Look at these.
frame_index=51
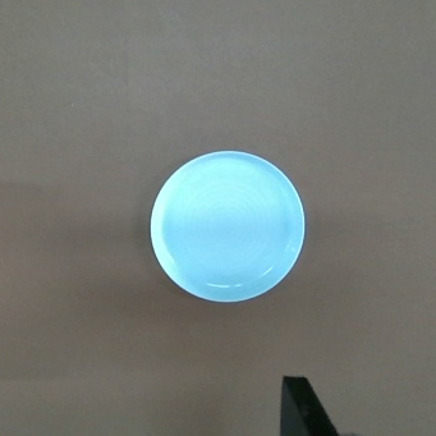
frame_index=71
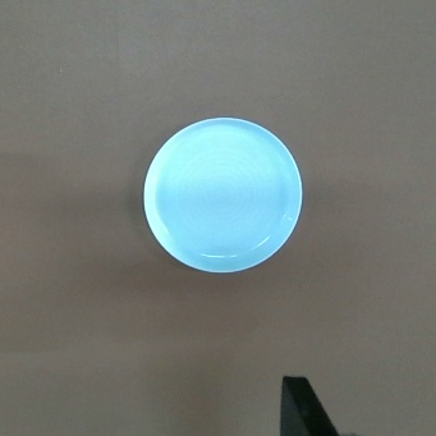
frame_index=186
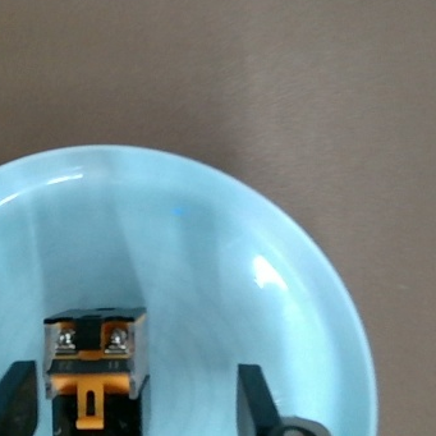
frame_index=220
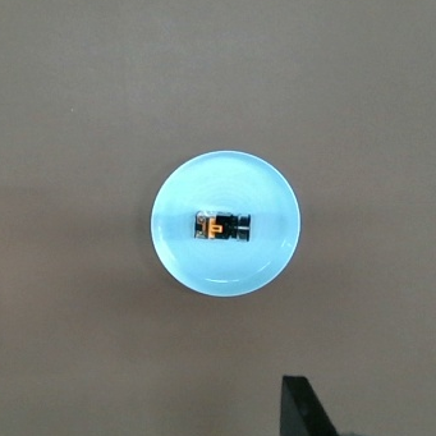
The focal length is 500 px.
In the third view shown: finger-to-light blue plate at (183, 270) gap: 42 mm
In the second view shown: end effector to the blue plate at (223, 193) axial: 430 mm
